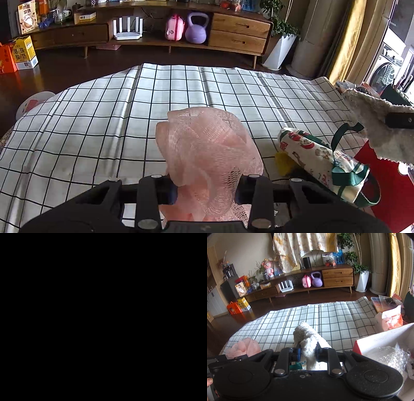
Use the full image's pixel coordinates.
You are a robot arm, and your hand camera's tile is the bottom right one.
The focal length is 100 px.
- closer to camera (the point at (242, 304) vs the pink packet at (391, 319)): The pink packet at (391, 319).
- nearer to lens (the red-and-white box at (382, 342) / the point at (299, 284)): The red-and-white box at (382, 342).
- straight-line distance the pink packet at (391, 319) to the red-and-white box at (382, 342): 0.1 m.
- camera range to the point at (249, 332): 0.5 m.
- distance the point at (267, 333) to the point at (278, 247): 1.5 m.
